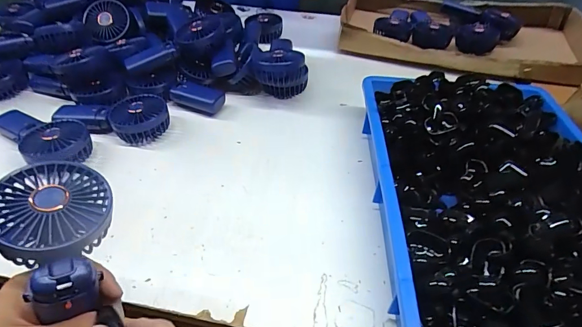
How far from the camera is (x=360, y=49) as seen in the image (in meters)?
0.825

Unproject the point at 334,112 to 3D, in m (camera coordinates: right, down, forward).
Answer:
(0.078, -0.092, 0.664)

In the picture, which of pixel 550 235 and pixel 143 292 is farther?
pixel 143 292

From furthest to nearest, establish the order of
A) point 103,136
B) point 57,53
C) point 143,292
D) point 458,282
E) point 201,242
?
point 57,53 > point 103,136 > point 201,242 > point 143,292 > point 458,282

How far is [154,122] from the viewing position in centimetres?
55.5

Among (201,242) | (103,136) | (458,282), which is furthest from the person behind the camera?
(103,136)

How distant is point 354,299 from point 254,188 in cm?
20.1

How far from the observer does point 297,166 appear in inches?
21.85

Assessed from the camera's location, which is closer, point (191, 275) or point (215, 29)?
point (191, 275)

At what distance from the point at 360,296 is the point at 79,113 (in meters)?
0.503

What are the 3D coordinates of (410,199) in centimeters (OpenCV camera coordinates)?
(14.8, 4.4, 46.3)

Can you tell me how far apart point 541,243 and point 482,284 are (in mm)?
66

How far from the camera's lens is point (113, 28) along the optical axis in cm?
72.4

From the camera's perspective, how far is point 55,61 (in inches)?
24.66

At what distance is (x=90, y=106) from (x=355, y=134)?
0.435 metres

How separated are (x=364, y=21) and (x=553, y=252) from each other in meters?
0.885

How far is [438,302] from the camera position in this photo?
0.336 m

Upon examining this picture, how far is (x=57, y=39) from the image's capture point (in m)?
0.633

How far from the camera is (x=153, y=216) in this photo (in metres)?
0.469

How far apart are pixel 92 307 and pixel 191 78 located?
0.460 meters

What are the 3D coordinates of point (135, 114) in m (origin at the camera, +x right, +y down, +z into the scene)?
(-0.239, -0.075, 0.560)

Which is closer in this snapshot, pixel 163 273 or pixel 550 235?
pixel 550 235

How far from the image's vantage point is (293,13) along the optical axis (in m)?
1.037
